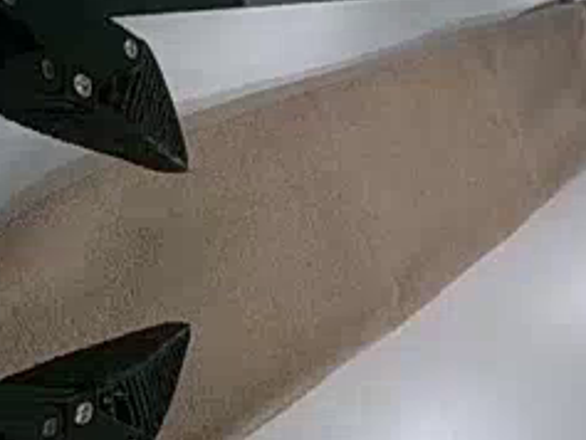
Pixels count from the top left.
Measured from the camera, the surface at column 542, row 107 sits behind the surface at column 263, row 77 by 13.5 centimetres.
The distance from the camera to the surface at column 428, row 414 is 37.1 centimetres.
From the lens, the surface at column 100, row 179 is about 27.6 centimetres away.
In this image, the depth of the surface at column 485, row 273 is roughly 41.8 centimetres.
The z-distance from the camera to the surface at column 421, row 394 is 37.0 centimetres.
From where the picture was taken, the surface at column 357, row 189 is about 35.5 centimetres away.
